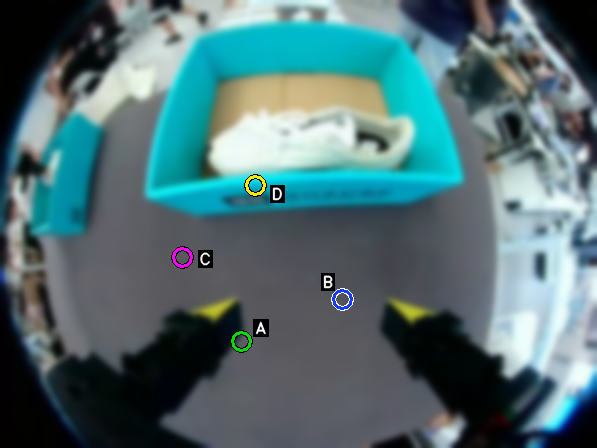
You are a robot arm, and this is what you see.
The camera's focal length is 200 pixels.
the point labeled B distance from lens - 300 millimeters
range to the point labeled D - 185 millimeters
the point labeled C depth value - 300 millimeters
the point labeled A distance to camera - 289 millimeters
